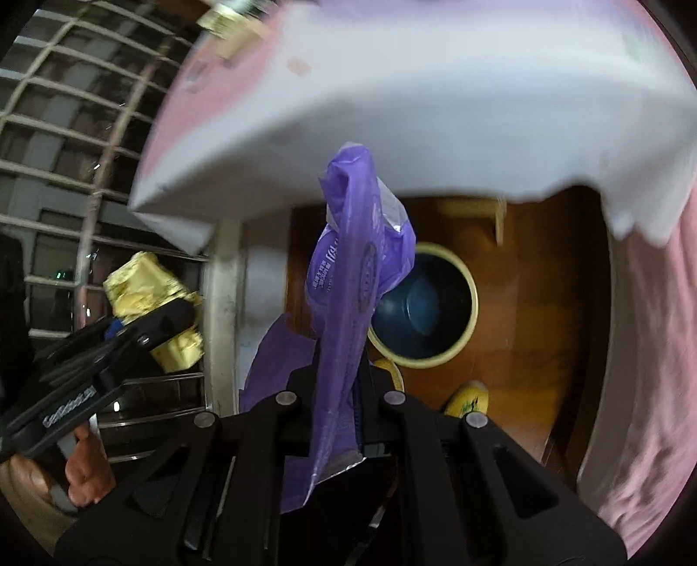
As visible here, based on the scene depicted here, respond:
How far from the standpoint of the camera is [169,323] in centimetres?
13.5

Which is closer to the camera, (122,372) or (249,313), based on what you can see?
(122,372)

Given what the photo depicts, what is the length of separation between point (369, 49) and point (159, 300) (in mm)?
215

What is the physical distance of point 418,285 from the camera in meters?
0.73

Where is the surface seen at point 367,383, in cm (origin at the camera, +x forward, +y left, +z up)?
(8.7, -0.9, -3.8)

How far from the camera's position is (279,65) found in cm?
18.0

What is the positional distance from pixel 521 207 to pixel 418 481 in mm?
788

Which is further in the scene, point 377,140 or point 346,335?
point 377,140

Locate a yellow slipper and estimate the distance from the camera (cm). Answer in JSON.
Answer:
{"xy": [468, 399], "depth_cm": 61.7}

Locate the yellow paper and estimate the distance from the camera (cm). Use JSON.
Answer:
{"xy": [147, 296], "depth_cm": 13.7}

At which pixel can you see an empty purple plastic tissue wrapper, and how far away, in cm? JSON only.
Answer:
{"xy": [348, 270], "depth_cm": 7.2}

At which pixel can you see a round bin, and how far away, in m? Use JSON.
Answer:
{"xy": [440, 353], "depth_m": 0.516}

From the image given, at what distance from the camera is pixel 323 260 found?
11.5 centimetres

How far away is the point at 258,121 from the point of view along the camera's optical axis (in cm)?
17.8

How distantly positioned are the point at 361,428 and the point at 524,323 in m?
0.71

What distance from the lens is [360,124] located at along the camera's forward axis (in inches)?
5.61

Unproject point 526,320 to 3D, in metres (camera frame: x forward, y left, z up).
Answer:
(0.585, -0.494, -0.125)

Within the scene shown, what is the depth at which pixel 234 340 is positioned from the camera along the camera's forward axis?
71.3 cm

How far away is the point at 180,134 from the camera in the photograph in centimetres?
27.6

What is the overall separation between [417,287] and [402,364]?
27.3 cm

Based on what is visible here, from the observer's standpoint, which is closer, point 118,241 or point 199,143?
point 199,143
